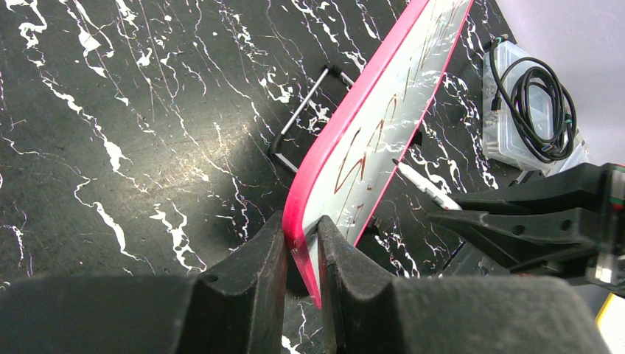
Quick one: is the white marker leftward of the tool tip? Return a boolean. False
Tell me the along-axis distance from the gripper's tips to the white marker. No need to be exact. 0.08 m
